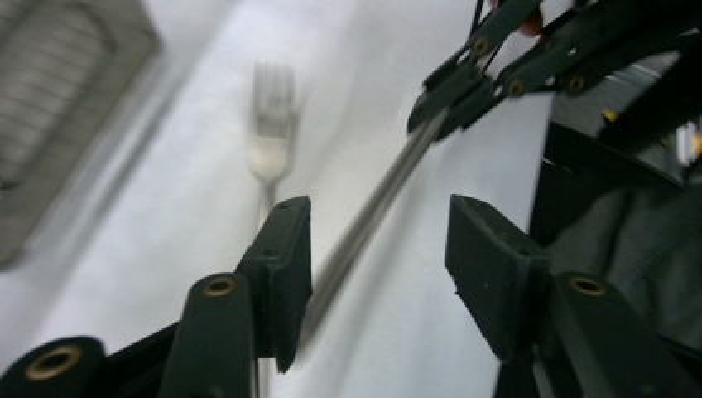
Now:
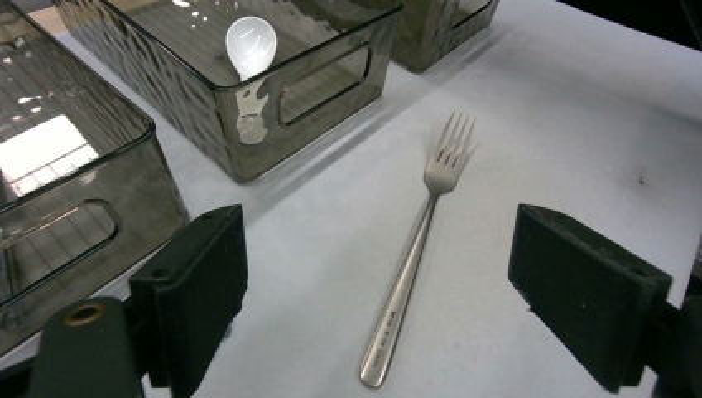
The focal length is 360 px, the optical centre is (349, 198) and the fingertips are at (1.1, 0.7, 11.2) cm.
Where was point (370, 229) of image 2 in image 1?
[202, 264]
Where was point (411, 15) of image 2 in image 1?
out of view
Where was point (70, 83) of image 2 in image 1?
out of view
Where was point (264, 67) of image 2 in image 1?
out of view
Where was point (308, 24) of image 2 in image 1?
out of view
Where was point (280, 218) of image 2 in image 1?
[79, 298]
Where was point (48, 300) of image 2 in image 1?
out of view
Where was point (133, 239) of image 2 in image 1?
out of view
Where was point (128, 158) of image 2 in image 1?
out of view
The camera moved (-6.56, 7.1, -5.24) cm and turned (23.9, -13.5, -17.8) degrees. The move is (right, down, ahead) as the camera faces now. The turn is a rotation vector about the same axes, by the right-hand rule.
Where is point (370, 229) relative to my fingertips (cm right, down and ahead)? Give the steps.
Match in image 1: (202, 264)
Lens distortion: small
With the camera's turn undone = (202, 264) rotated by (-23.9, 13.5, 17.8) degrees = (241, 385)
Parallax in y = 385 - 229 = 156 px
Pixels from centre = 385 - 198 = 187 px
Depth = (focal length * move down - pixels from centre * move ahead) / parallax = (360 * 7.1 - 187 * (-5.24)) / 156 = (2556 - (-979.88)) / 156 = 3535.88 / 156 = 22.7 cm
Right of the camera = (x - centre x) * depth / focal length = (370 - 349) * 22.7 / 360 = 1.3 cm
Down from the camera = (y - centre y) * depth / focal length = (229 - 198) * 22.7 / 360 = 2.0 cm
From the fingertips = (right, down, depth) - fingertips = (1.3, 2.0, 22.7) - (1.1, 0.7, 11.2) = (0.2, 1.3, 11.5) cm
Would closing now pinch that exact spot? no
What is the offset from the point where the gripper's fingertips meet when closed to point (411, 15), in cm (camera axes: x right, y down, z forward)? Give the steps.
Match in image 1: out of view, so can't triangulate
Estimated depth ~ 29.8 cm
Right of the camera = (x - centre x) * depth / focal length = (411 - 349) * 29.8 / 360 = 5.1 cm
Down from the camera = (y - centre y) * depth / focal length = (15 - 198) * 29.8 / 360 = -15.1 cm
From the fingertips = (right, down, depth) - fingertips = (5.1, -15.1, 29.8) - (1.1, 0.7, 11.2) = (4.0, -15.8, 18.6) cm
Would closing now pinch that exact spot? no
